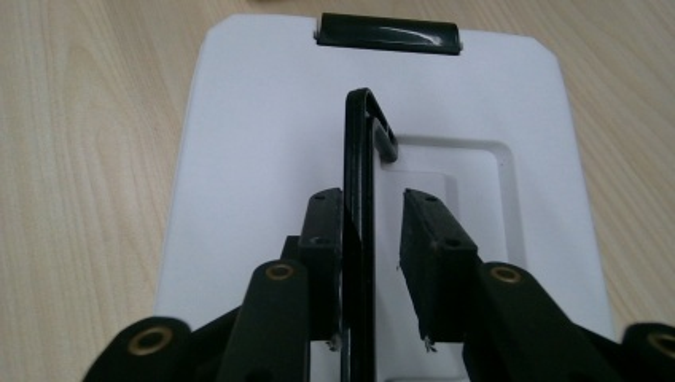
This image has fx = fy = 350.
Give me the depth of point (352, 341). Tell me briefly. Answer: The camera sees point (352, 341) at a depth of 0.079 metres.
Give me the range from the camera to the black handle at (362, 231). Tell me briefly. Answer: The distance from the camera to the black handle at (362, 231) is 0.084 metres.
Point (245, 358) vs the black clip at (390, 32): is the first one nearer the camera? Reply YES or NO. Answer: YES
